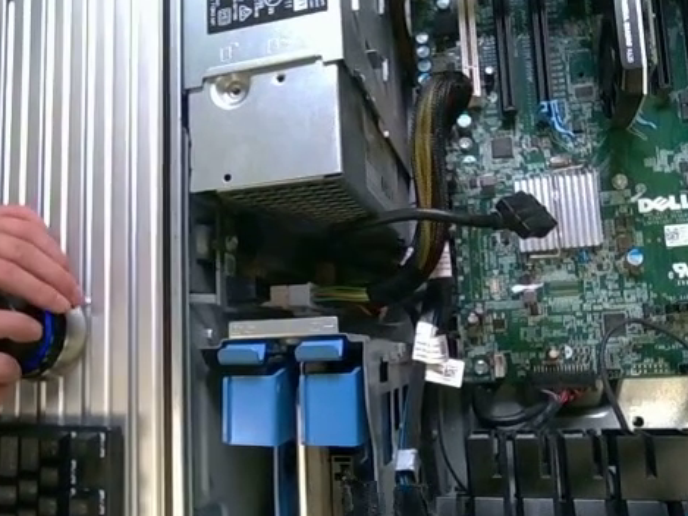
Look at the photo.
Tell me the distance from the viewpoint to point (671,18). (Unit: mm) About 328 mm.
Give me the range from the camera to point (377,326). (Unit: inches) 12.1 in or so.
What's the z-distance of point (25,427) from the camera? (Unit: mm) Depth: 405 mm.
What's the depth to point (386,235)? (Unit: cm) Somewhere near 31.8 cm.
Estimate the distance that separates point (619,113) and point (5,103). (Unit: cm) They're about 46.9 cm apart.
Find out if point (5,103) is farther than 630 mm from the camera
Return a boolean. False
